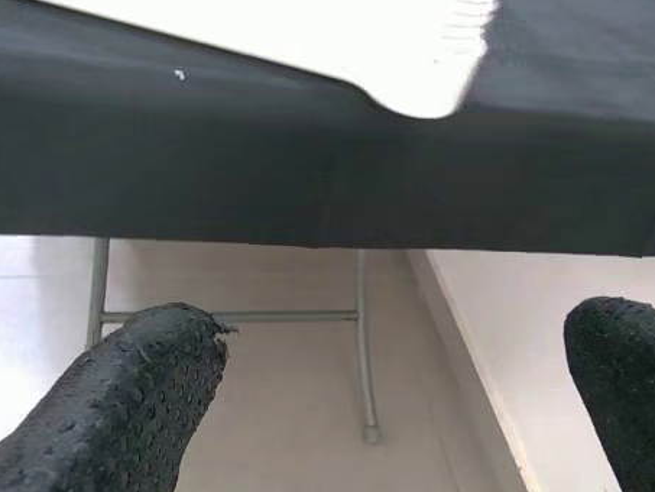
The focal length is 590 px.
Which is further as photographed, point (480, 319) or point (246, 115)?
point (480, 319)

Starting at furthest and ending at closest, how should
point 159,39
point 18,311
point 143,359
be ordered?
point 18,311 → point 159,39 → point 143,359

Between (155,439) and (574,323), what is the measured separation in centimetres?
6.8

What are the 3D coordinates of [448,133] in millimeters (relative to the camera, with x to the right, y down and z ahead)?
(54, -50, 266)

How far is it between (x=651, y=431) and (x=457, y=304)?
108.7 centimetres

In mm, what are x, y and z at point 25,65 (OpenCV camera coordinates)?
(-110, -65, 220)

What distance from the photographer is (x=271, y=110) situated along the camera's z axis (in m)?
0.25

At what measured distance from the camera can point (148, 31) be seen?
9.79 inches

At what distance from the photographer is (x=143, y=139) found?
0.24 metres

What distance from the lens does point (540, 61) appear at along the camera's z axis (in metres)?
0.32

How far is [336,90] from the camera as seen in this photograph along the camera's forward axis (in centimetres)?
25.2

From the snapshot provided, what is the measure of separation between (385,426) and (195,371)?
34.52 inches

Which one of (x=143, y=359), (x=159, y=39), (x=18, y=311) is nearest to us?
(x=143, y=359)

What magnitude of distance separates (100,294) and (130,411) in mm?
938

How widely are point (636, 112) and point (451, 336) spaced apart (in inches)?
31.72

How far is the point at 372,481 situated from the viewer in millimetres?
851

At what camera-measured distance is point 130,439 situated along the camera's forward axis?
0.07 metres

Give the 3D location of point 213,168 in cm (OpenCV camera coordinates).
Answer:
(-4.9, -3.3, 25.6)

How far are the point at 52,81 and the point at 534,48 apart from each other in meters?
0.24

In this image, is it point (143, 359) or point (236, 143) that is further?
point (236, 143)

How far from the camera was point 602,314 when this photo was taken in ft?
0.29

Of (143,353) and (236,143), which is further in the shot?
(236,143)

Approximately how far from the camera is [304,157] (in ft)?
0.85
